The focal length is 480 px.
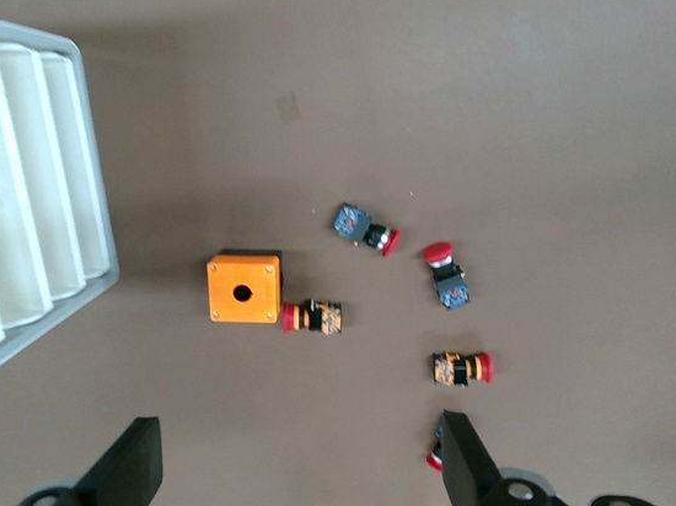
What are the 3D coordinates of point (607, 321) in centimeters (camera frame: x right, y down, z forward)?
(35.1, 8.9, 61.9)

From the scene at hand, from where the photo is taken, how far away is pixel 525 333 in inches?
24.63

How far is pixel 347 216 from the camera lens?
1.840 ft

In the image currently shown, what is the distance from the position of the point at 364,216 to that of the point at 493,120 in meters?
0.186

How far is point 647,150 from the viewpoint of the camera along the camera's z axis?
0.557 meters

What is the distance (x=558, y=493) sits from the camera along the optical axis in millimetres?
695

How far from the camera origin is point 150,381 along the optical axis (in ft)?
2.154

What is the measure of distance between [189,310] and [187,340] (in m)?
0.045

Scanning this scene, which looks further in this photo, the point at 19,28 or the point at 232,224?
the point at 232,224

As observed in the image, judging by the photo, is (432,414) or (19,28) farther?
(432,414)

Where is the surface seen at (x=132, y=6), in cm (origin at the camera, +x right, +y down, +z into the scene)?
(-23.0, -27.5, 52.2)

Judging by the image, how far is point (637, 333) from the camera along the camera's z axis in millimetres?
623

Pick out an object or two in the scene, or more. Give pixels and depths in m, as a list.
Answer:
- white ribbed tray [11,204]: 0.434 m

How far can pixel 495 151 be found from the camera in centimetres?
56.0

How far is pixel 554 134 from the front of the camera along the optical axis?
0.554 m

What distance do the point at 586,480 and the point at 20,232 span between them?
785 mm

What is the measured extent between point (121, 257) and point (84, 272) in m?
0.056
